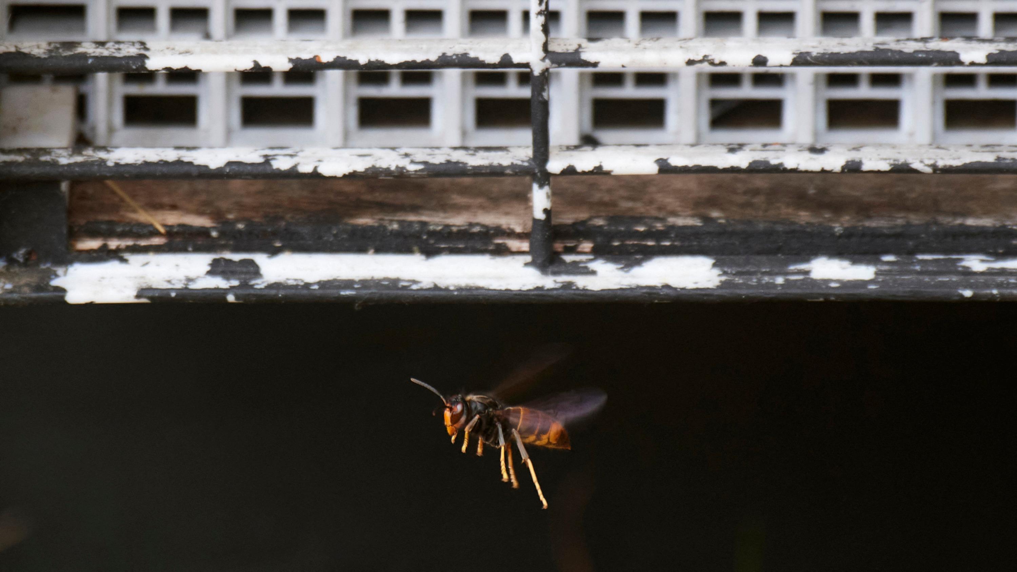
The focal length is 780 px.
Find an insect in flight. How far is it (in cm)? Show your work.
Position in the image: (516, 422)
Edge pixels: (444, 422), (595, 410)
Apparent span = √((595 − 444)² + (422 − 410)²) = 151 px
Real span ≈ 2.7 cm
Distance = focal length × real span / apparent span = 780 × 2.7 / 151 = 13.9 cm
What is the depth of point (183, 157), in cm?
13.2
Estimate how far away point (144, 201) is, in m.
0.144
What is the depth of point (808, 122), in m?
0.157
